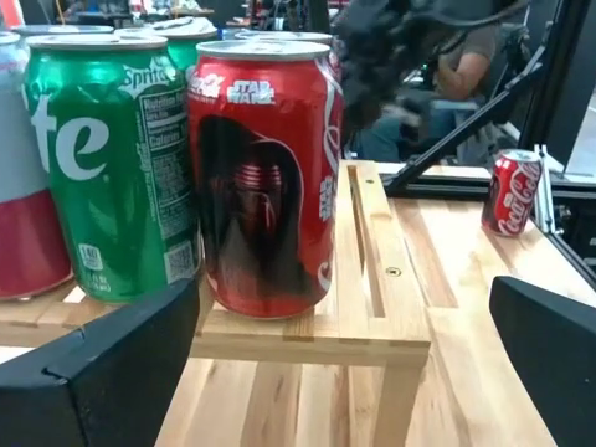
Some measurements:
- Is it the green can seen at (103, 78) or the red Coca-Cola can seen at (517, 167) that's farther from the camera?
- The red Coca-Cola can.
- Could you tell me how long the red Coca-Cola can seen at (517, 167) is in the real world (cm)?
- 12.9 centimeters.
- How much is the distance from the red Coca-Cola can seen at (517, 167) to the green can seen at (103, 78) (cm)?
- 56.4 centimeters.
